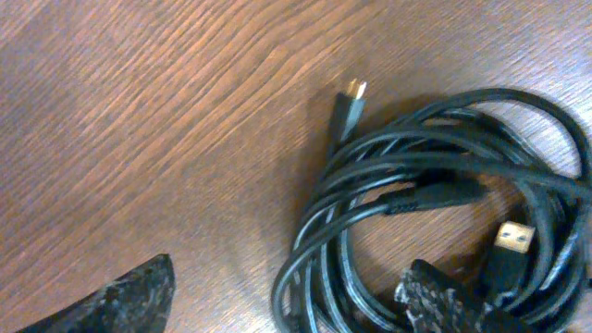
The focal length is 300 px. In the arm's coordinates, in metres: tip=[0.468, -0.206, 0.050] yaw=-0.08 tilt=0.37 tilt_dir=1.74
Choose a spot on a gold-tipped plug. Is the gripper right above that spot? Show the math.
Gold-tipped plug: pixel (356, 88)
Spot straight below the gripper: (302, 236)
Gap right in the image ≈ 0.023 m
Gap up in the image ≈ 0.065 m
Image right, in the arm's axes = (cos(yaw), sin(yaw)) = (cos(-0.08), sin(-0.08)) = (0.997, -0.080)
Image up, in the arm's axes = (-sin(yaw), cos(yaw)) = (0.080, 0.997)
Move = gap right · image right + gap up · image up = 0.023 · (0.997, -0.080) + 0.065 · (0.080, 0.997) = (0.028, 0.063) m
Goal = tip + move = (0.468, -0.206) + (0.028, 0.063) = (0.496, -0.143) m
Distance to move = √(0.028² + 0.063²) = 0.069 m
Lined up (within 0.02 m)? 0.069 ≥ 0.02, so no
